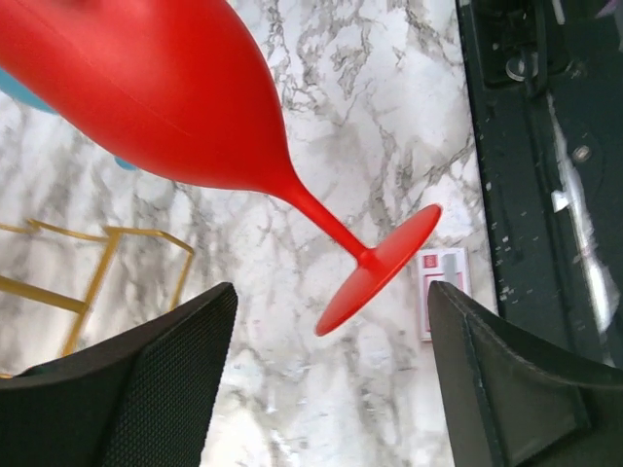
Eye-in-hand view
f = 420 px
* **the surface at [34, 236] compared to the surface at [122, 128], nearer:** The surface at [122, 128]
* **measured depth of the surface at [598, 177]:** 29.9 centimetres
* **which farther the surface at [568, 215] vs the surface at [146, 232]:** The surface at [146, 232]
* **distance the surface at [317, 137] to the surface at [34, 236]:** 34.7 centimetres
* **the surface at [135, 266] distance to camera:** 43.4 centimetres
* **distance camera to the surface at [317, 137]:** 41.3 centimetres
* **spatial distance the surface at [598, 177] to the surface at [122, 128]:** 31.7 centimetres
